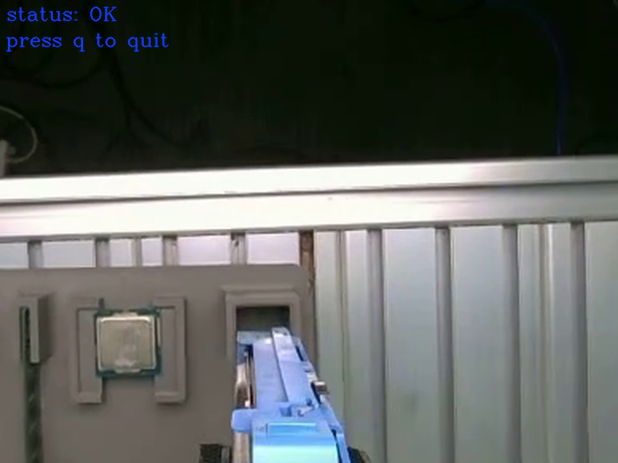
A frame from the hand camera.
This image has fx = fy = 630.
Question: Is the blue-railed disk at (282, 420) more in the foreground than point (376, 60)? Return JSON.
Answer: {"result": true}

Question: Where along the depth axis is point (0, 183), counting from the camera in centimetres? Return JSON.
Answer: {"result_cm": 34.9}

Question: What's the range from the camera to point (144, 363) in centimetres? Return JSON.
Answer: {"result_cm": 34.1}

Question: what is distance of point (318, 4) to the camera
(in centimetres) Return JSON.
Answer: {"result_cm": 120.1}

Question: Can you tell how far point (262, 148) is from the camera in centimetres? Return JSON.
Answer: {"result_cm": 119.0}

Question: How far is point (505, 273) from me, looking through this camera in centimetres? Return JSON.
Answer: {"result_cm": 38.5}

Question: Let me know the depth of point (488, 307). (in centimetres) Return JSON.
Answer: {"result_cm": 38.4}

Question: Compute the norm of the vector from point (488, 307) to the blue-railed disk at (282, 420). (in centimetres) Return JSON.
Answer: {"result_cm": 26.9}

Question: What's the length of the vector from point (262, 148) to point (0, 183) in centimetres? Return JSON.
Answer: {"result_cm": 85.5}

